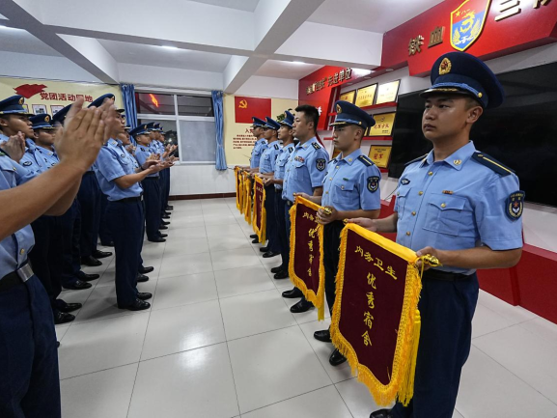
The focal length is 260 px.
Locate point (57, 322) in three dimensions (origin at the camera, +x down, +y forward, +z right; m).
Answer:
(0.97, 2.27, -1.87)

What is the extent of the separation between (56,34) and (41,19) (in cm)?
36

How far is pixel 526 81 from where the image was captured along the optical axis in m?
2.22

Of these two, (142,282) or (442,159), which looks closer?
(442,159)

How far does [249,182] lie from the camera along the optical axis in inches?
176

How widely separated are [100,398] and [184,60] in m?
6.08

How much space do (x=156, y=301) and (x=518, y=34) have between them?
13.5 ft

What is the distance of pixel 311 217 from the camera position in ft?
6.45

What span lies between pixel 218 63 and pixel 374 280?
20.3 feet

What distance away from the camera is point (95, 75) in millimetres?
5409

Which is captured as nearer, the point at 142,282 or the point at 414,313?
the point at 414,313

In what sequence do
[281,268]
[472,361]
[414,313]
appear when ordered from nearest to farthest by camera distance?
[414,313], [472,361], [281,268]

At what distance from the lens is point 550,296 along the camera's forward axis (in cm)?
211

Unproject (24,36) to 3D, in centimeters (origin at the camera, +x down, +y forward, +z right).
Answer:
(-285, 443, -418)

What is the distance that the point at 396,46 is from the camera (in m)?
3.58

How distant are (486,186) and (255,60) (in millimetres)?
4068

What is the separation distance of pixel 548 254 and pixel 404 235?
78.9 inches

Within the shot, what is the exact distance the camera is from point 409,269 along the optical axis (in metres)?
0.98

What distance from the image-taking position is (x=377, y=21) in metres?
3.48

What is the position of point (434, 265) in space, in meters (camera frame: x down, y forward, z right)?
(0.20, 0.89, 0.55)

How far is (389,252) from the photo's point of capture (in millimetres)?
1108

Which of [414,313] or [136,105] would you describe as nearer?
[414,313]

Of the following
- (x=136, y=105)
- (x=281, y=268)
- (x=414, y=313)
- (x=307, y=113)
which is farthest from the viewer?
(x=136, y=105)
